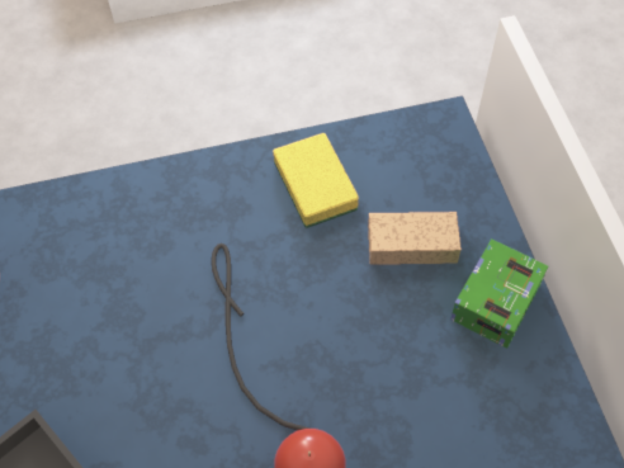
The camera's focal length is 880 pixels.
Query: At what distance from the camera does the sponge near (315, 180) appear (millimeters)?
Result: 1103 millimeters
Query: Please estimate how far the sponge near (315, 180) lies from the box near (414, 237). (in millimeters)
Result: 148 millimeters
Query: How far into the scene is the box near (414, 237), counting from the camera (millimeters)?
Result: 1052 millimeters
Query: Taking depth into account, what's the distance between the point at (346, 193) and the point at (377, 261) (millimeters)?
Result: 96 millimeters
Query: what is distance of the point at (377, 261) to the camera
(in millimeters)
Result: 1066 millimeters
Query: Any idea how far the point at (535, 422) is from the point at (316, 108) (millimeters)?
Result: 1314 millimeters
